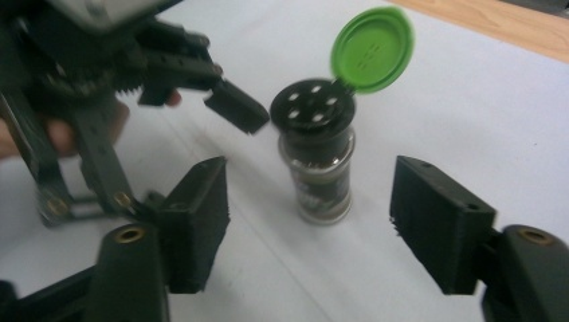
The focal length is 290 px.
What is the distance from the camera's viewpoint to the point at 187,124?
295mm

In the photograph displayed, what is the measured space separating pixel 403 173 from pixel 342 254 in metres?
0.122

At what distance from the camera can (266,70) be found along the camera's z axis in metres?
0.320

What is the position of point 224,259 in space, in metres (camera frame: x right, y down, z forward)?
(-0.043, 0.072, 0.211)

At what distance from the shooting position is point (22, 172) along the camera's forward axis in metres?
0.295

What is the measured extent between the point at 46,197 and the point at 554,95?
13.82 inches

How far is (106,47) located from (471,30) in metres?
0.336

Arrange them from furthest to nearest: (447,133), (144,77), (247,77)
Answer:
(247,77) → (447,133) → (144,77)

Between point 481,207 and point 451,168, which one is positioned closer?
point 481,207

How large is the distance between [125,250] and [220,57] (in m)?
0.322

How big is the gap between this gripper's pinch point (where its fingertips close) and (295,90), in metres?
0.047

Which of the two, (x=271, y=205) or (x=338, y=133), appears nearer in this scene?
(x=338, y=133)

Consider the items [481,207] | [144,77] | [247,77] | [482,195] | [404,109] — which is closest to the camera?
[481,207]

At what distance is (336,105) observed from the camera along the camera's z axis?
0.422 ft

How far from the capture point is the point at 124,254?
0.061 m

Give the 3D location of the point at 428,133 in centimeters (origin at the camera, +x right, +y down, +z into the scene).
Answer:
(12.0, -2.2, 24.0)

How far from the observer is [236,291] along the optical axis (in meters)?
0.197

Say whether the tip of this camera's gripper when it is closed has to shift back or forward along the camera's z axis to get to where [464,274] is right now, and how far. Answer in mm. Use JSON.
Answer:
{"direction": "back", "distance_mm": 40}

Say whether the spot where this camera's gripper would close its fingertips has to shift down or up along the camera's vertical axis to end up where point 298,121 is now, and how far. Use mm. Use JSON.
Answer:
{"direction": "up", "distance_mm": 24}

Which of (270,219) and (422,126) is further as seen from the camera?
(422,126)

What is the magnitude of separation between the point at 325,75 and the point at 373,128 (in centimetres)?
8.3

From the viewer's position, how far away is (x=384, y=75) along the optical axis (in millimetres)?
138

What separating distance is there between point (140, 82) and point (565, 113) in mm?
309

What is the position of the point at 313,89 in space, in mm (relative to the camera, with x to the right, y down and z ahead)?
(13, -33, 134)

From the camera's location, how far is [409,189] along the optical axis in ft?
0.296

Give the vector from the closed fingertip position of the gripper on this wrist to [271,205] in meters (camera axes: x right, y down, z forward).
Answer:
(-0.018, 0.029, 0.116)

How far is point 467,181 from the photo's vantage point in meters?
0.213
